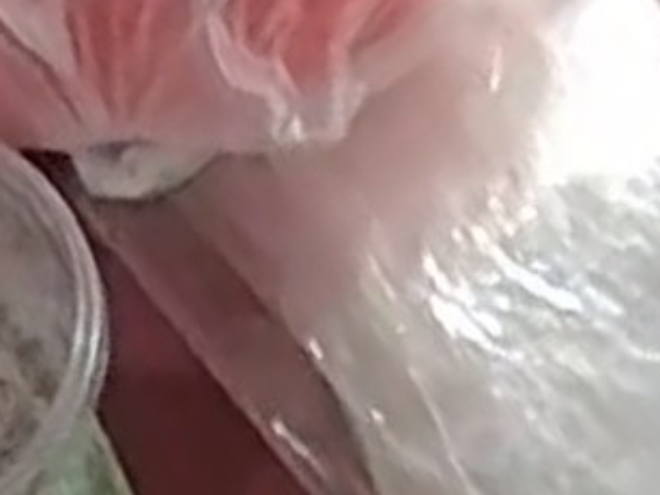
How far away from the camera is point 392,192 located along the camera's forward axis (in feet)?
1.503

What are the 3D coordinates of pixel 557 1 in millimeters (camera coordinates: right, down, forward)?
(68, -74, 499)

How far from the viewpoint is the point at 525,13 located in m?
0.497

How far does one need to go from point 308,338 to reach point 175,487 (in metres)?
0.053

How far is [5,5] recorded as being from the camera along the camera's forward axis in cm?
35.2

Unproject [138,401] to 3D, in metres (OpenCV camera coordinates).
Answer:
(-0.051, 0.041, 0.434)

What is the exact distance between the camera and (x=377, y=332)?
432 millimetres

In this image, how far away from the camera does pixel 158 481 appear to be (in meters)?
0.424

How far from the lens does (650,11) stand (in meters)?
0.482

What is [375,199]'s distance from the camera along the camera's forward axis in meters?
0.456

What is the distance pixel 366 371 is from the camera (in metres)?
0.429

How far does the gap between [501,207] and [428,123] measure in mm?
44

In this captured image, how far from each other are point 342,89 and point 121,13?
3.05 inches

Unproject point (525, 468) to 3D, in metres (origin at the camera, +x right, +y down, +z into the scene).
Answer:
(0.047, 0.054, 0.405)

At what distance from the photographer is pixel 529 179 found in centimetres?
44.9
